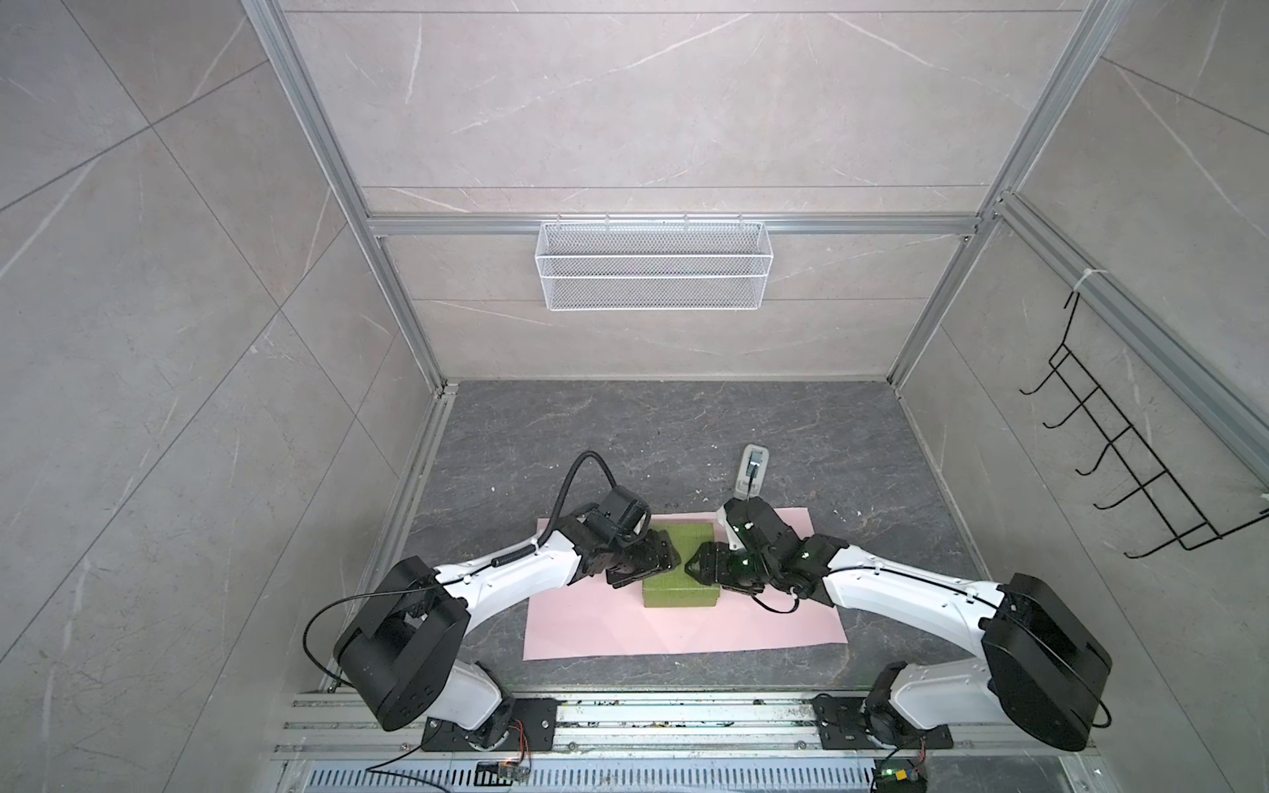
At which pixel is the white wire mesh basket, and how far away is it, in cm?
(595, 271), 95.5 cm
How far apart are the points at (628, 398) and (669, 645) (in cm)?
57.9
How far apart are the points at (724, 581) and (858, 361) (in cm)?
76.5
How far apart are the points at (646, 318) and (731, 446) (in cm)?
35.8
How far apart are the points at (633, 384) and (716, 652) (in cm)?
65.6
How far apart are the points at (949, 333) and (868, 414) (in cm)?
24.6
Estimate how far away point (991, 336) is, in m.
0.952
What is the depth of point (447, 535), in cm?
96.7
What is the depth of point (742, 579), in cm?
73.3
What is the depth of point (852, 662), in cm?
81.5
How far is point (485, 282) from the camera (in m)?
1.051
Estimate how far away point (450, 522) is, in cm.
98.1
